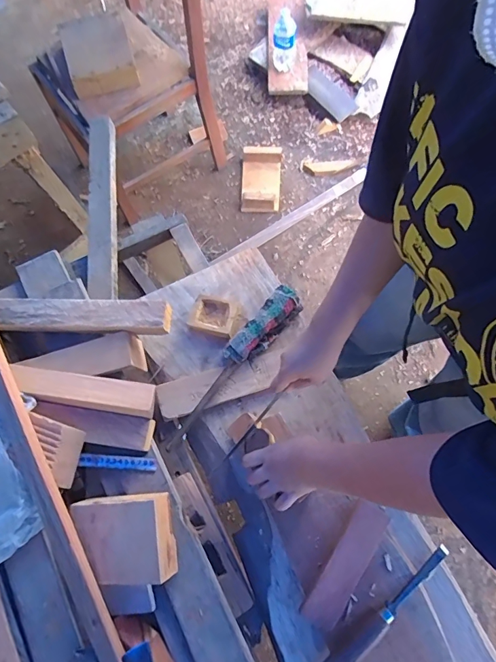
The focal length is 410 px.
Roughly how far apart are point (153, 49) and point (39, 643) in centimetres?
154.5

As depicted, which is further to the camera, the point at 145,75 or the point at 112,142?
the point at 145,75

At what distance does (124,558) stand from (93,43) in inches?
55.07

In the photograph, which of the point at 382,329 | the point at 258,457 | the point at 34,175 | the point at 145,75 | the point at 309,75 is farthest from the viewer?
the point at 309,75

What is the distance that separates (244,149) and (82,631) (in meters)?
1.644

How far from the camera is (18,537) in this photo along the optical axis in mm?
592

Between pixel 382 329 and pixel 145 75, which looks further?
pixel 145 75

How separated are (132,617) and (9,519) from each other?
0.227m

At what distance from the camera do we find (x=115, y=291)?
2.675ft

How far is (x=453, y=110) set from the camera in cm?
28.0

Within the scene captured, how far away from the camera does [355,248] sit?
1.731ft

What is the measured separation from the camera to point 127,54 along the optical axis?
4.177ft

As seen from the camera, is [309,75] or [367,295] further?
[309,75]

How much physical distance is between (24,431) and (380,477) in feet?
1.697

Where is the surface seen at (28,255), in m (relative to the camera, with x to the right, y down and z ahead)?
(-0.868, -0.299, 1.631)

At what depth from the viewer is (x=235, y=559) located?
663 mm

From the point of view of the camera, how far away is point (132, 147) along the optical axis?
70.29 inches

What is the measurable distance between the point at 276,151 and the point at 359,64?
58.8 centimetres

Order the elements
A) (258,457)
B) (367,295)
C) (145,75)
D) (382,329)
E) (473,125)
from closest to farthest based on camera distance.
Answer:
(473,125) < (367,295) < (258,457) < (382,329) < (145,75)

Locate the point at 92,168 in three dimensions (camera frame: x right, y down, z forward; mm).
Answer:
(-332, -346, 882)

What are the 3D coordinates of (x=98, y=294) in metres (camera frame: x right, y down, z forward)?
(-0.287, -0.070, 0.794)

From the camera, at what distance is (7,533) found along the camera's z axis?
23.16 inches

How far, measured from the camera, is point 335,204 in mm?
1668
